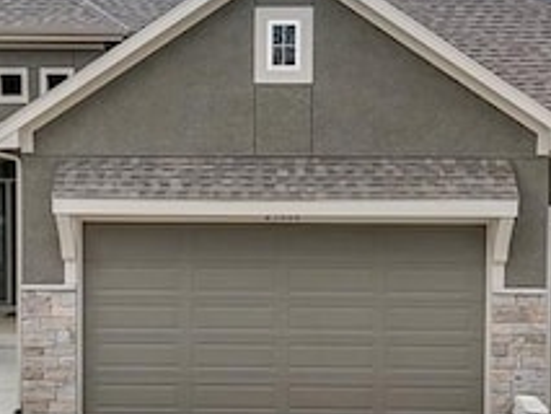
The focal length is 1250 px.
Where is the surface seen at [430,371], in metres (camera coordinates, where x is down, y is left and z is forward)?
(1.77, -1.67, 13.50)

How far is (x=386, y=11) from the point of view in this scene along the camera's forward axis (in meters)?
13.0

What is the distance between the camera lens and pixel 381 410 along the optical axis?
1350cm

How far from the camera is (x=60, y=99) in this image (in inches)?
519

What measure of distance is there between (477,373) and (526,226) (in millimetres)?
1673

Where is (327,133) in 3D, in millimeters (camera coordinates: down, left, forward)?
(-791, -551, 13407)

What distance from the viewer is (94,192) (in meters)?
12.9

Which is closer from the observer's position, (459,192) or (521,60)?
(459,192)

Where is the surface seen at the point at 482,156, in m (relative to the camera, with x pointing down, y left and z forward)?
(-0.54, -2.20, 13.38)

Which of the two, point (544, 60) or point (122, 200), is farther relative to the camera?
point (544, 60)

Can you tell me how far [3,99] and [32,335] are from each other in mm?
5214

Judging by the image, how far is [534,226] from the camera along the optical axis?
1330 cm

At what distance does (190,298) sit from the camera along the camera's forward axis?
44.1 ft

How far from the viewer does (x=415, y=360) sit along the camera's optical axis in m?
13.5

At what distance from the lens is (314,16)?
13248 millimetres

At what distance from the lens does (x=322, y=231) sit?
13426 mm

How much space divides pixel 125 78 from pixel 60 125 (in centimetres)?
87

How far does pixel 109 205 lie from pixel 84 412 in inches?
93.0

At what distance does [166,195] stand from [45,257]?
1.56 m

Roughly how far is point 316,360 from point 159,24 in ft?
13.0
